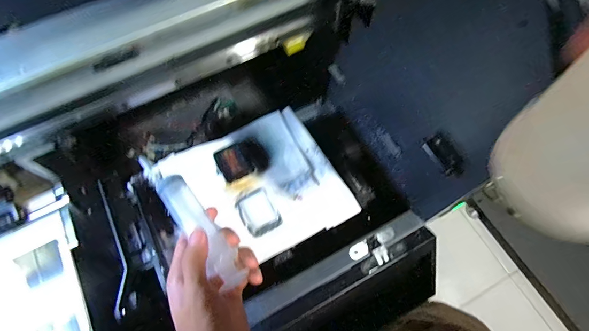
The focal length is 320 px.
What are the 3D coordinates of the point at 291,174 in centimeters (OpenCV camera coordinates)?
(-0.4, 1.2, 41.9)

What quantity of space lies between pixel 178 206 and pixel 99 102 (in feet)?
0.41

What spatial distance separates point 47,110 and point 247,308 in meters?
0.31

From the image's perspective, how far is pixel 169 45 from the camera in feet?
1.06

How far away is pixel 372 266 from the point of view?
1.370 feet

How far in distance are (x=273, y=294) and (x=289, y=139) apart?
20.5 cm

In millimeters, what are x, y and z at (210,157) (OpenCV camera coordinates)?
(-110, -11, 426)

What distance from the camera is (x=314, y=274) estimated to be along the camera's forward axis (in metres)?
0.43

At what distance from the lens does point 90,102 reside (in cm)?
31.2

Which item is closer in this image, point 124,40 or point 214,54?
point 124,40

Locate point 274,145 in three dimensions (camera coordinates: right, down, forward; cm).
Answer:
(-2.6, -2.7, 43.6)

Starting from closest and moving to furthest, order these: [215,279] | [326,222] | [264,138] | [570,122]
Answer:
[570,122]
[215,279]
[326,222]
[264,138]

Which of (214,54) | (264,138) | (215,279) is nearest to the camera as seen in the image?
(215,279)

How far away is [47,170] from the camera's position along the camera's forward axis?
382 mm

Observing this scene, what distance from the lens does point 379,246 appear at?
0.42 metres

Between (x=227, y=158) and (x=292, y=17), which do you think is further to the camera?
(x=227, y=158)

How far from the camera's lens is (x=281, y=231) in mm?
385

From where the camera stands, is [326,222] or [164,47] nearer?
[164,47]

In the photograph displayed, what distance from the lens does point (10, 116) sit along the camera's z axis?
0.29 meters

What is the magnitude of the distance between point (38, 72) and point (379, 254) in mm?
413

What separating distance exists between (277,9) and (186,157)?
21.4 centimetres

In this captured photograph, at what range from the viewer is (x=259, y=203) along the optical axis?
385 mm

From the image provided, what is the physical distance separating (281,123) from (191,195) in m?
0.16
